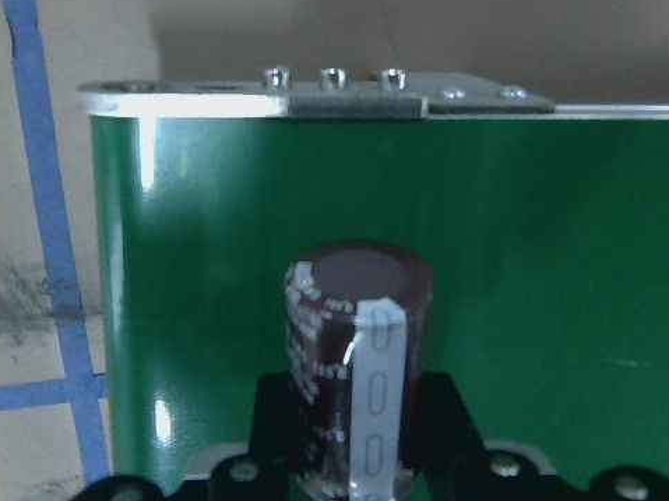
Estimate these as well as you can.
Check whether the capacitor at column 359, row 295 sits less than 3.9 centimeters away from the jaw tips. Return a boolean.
false
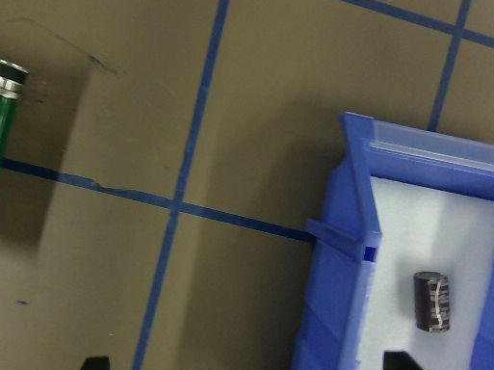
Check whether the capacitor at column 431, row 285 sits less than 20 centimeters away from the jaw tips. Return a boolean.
false
